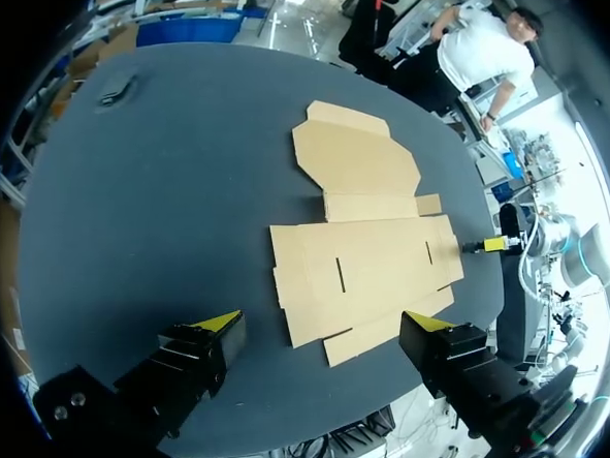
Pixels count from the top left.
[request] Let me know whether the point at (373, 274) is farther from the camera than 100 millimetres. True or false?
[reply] True
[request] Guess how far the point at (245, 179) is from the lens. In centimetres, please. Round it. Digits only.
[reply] 26
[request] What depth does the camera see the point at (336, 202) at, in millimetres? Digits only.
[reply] 298
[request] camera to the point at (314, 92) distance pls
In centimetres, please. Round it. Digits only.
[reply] 36
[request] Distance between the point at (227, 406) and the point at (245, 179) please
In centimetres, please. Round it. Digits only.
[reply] 27
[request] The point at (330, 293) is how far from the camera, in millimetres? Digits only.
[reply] 254
